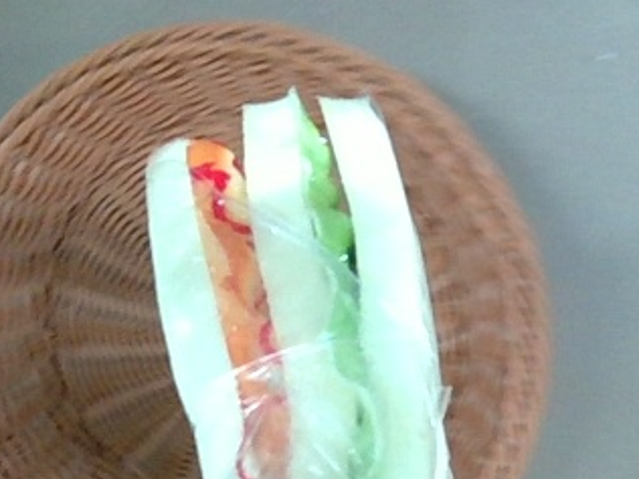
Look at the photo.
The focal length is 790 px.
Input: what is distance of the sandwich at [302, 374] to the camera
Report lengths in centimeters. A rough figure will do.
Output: 13 cm
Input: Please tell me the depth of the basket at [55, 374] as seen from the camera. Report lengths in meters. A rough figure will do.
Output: 0.43 m
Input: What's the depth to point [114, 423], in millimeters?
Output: 427 mm
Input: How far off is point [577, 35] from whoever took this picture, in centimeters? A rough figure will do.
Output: 38 cm
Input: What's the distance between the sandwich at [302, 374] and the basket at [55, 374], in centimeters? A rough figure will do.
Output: 33 cm
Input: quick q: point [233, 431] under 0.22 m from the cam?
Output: Yes
